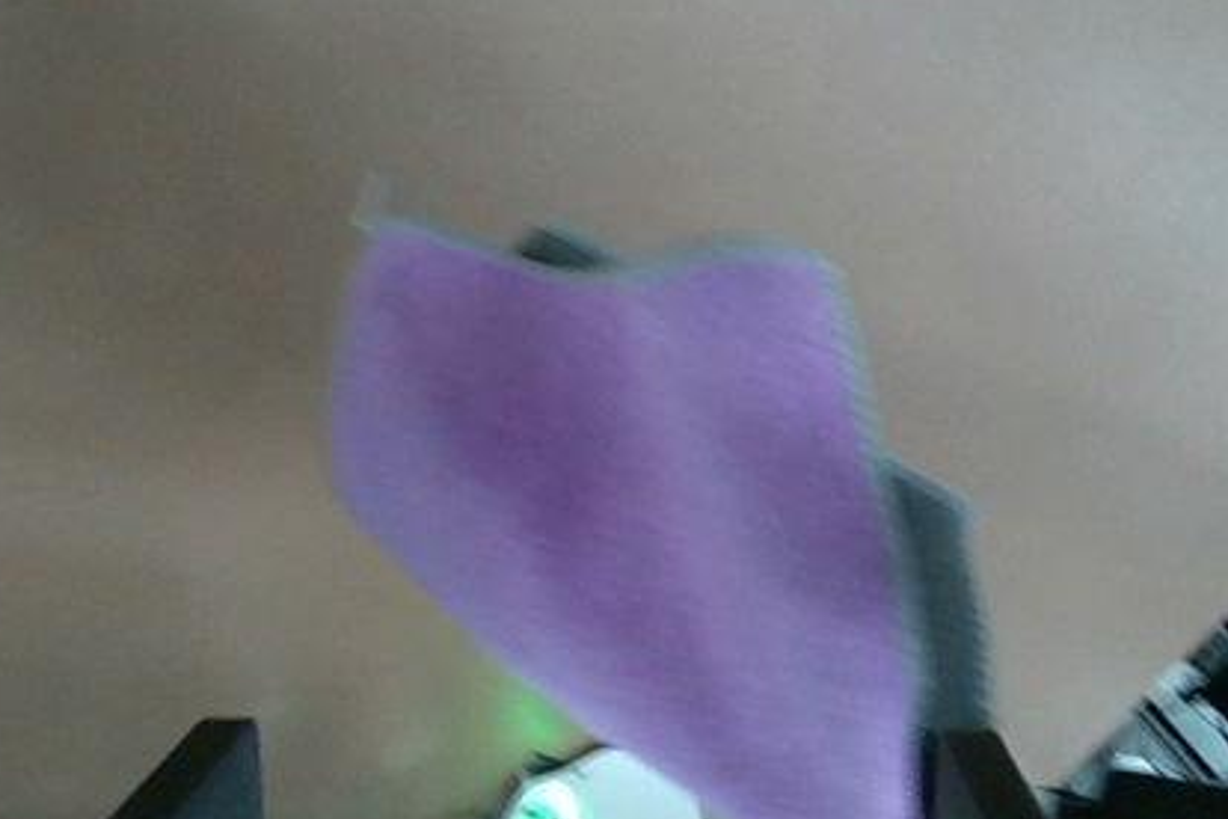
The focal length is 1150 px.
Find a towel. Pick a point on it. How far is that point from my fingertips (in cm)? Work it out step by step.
Where the fingertips would meet: pixel (601, 791), depth ≈ 16.4 cm
Towel: pixel (621, 461), depth ≈ 20.5 cm
Forward = object depth − fingertip depth = 20.5 − 16.4 = 4.1 cm
Right of the fingertips ≈ 0.1 cm
Down from the fingertips ≈ -4.4 cm
Distance = √(forward² + right² + down²) = √(4.1² + 0.1² + (-4.4)²) = 6.0 cm
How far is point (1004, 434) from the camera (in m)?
0.914
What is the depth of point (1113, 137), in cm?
77.2
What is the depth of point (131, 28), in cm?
48.8
